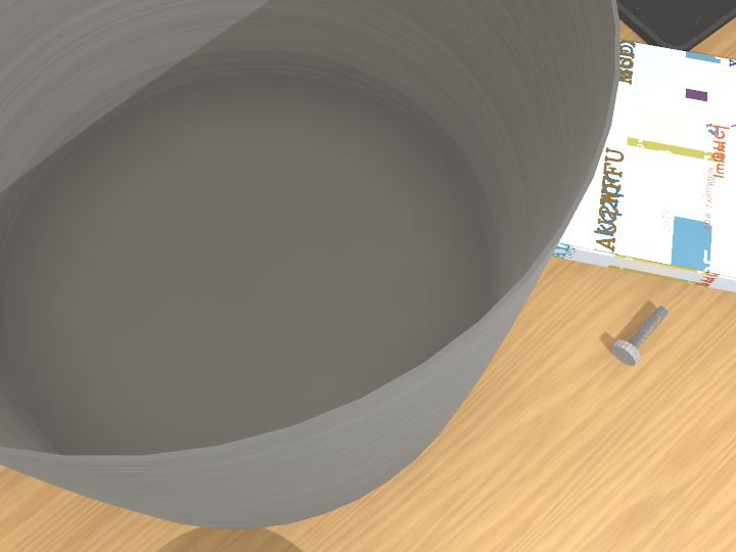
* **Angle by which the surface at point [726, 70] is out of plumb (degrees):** 90
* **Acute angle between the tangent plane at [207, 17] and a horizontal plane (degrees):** 88
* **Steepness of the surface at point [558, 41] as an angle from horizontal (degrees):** 90
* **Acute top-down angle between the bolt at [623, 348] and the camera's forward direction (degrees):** 43
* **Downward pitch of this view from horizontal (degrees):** 67
